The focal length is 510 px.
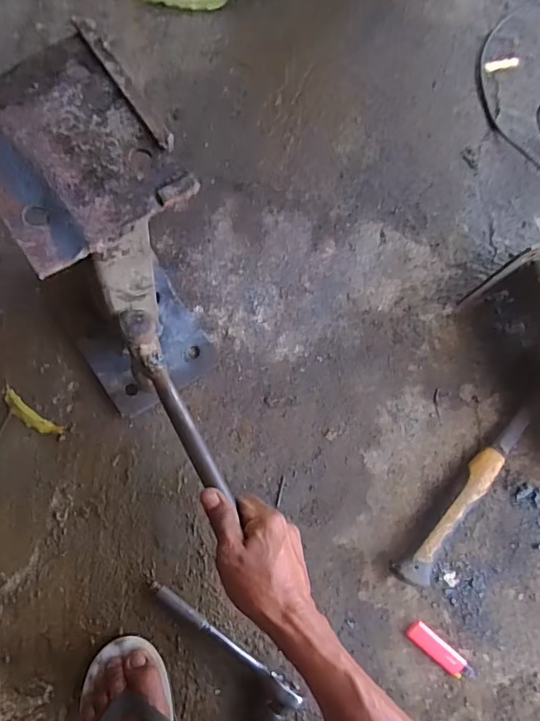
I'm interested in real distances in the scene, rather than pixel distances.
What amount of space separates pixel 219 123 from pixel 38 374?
1.216ft

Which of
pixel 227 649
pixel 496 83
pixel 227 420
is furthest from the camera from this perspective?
pixel 496 83

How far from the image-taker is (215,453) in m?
0.56

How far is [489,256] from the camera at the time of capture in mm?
671

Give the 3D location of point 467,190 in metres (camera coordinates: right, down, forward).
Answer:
(0.241, -0.200, 0.696)

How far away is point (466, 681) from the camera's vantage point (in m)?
0.51

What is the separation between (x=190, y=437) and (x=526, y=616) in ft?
1.39

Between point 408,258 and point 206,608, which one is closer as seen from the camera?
point 206,608

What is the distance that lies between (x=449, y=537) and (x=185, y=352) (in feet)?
1.19

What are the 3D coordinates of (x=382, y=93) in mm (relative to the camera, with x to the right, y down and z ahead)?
(135, -315, 707)

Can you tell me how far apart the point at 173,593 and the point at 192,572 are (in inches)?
1.20

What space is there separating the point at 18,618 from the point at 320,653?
0.33 metres

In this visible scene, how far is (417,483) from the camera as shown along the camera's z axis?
0.57m

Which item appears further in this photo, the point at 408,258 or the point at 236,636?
the point at 408,258

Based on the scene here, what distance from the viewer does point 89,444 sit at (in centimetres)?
53.9

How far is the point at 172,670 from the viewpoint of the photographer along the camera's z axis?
1.568 feet

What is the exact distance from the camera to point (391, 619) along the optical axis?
0.52 metres

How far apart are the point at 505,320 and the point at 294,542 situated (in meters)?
0.40

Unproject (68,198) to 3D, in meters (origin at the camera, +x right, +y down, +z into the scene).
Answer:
(-0.137, -0.105, 0.363)

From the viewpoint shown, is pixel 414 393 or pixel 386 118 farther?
pixel 386 118

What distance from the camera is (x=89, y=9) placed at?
0.70 meters

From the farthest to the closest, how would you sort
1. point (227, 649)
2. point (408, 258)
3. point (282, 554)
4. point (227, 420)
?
1. point (408, 258)
2. point (227, 420)
3. point (227, 649)
4. point (282, 554)

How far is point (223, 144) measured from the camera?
66.7 centimetres
